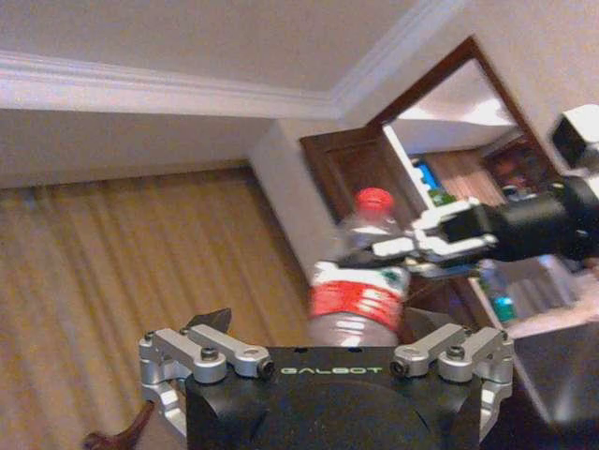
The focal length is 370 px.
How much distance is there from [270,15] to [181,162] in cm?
105.8

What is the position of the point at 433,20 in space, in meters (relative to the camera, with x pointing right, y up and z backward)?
(0.770, 1.205, -2.107)

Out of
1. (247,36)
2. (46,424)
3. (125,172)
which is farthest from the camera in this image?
(125,172)

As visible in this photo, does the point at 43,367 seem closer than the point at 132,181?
Yes

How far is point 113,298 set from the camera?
1.92 metres

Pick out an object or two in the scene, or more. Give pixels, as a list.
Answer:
- bottle (357, 298)

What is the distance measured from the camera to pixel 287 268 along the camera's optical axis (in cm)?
271.5

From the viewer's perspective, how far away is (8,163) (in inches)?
65.31

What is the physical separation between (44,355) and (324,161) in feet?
5.62

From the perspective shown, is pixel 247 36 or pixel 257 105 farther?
pixel 257 105

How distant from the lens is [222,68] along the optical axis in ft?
6.58

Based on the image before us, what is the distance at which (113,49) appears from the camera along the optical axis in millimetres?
1604

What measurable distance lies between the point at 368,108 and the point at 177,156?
52.52 inches

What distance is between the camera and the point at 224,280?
2366mm

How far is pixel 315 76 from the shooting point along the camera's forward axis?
243.5 cm

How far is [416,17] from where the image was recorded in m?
2.14

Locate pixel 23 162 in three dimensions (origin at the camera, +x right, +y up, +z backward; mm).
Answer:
(-1288, 309, -1699)

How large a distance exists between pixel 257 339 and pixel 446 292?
1181 millimetres
